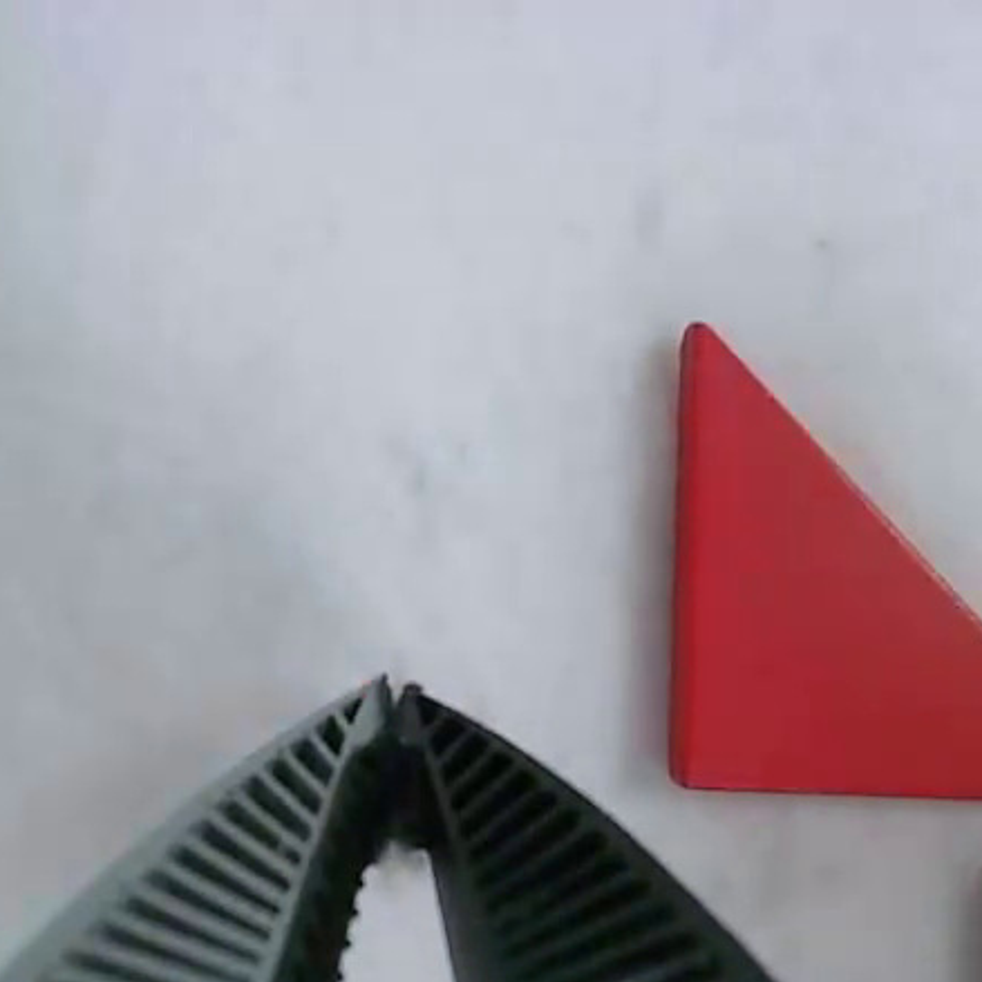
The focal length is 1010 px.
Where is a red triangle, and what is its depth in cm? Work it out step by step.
Position in the image: (810, 627)
Edge pixels: (678, 781), (920, 557)
Span in the image = √((920 − 678)² + (781 − 557)²) = 330 px
Real span ≈ 4.6 cm
Depth = focal length × real span / span in the image = 1010 × 4.6 / 330 = 14.1 cm
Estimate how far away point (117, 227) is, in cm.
14.9
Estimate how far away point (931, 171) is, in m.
0.157
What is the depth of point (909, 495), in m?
0.152
